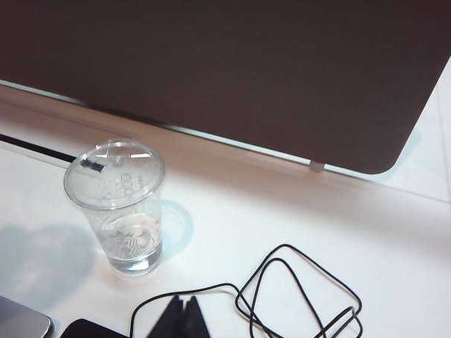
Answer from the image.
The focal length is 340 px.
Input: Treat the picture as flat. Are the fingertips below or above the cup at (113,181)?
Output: below
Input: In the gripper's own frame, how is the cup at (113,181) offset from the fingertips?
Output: left 96 mm, down 91 mm, forward 212 mm
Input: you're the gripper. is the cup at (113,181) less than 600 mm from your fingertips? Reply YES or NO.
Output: YES
